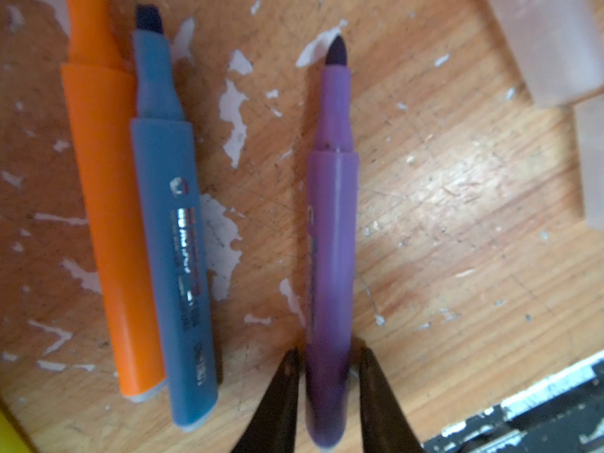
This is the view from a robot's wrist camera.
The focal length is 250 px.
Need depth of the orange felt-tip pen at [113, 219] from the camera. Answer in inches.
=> 3.1 inches.
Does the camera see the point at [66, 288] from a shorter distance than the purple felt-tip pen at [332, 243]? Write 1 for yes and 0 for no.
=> 0
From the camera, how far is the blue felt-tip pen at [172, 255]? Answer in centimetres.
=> 7.9 centimetres.
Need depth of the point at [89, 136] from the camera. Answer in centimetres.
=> 7.3 centimetres.
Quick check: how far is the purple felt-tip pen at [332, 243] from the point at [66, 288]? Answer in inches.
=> 3.9 inches.
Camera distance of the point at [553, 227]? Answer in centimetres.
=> 7.6 centimetres.
